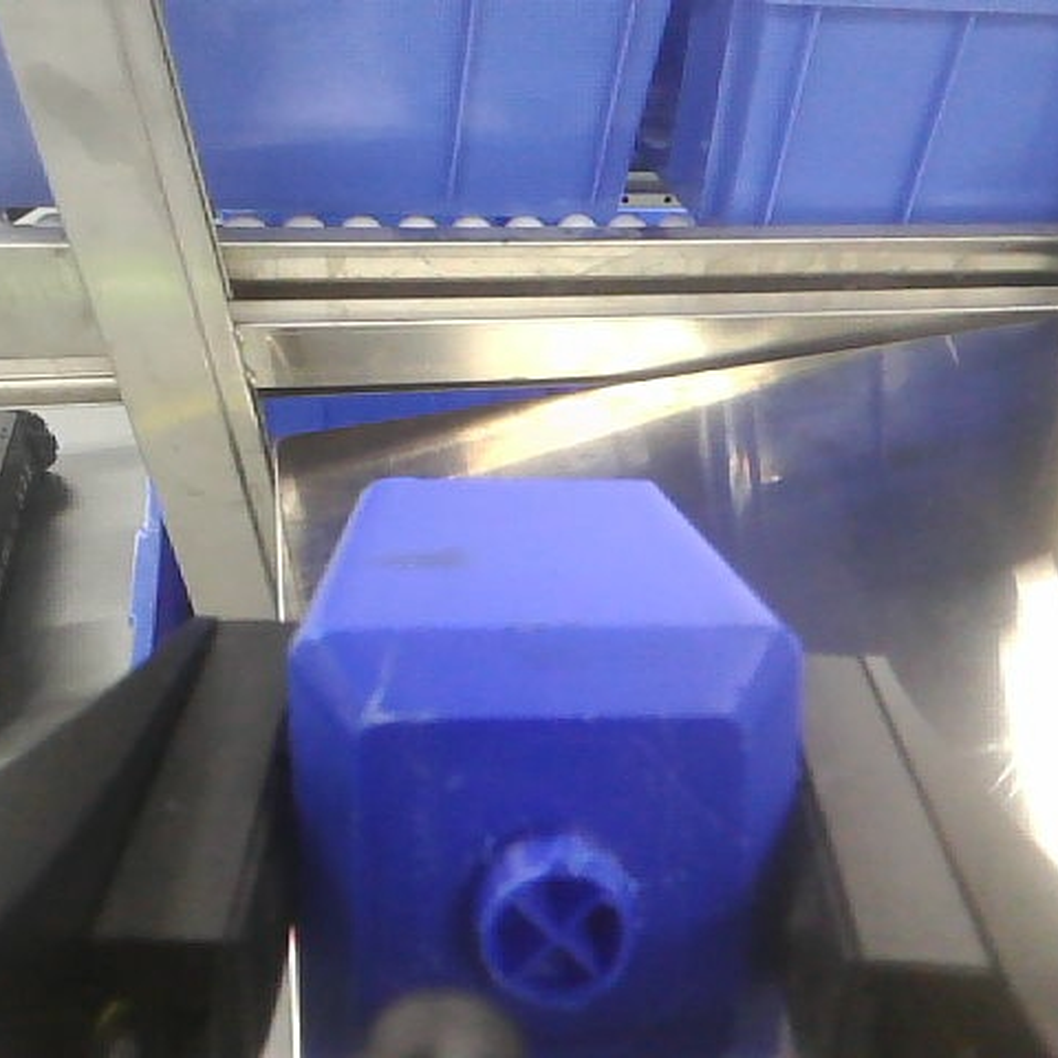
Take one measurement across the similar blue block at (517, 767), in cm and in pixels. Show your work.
Actual size ≈ 4.0 cm
Opposite edges: (294, 767), (796, 767)
Apparent size = 796 - 294 = 502 px
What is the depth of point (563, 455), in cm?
59.1
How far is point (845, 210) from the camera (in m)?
0.698
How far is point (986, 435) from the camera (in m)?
0.598
